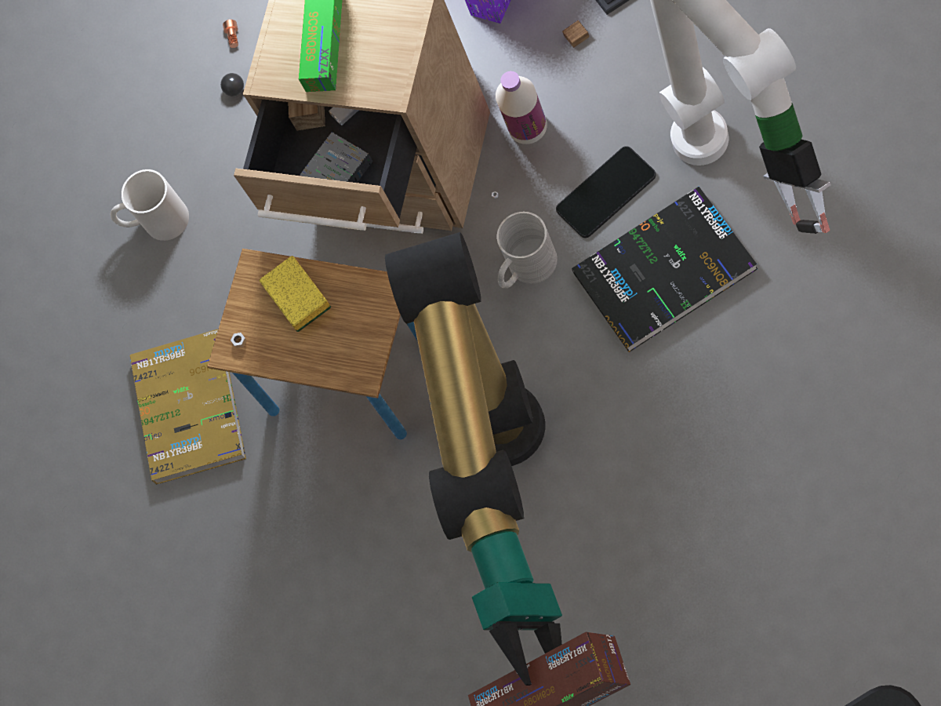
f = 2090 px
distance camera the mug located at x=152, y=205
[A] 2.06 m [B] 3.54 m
B
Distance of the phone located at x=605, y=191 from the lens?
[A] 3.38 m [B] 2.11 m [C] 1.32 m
A
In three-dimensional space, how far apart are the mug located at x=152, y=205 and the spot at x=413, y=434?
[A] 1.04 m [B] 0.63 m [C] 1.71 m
B
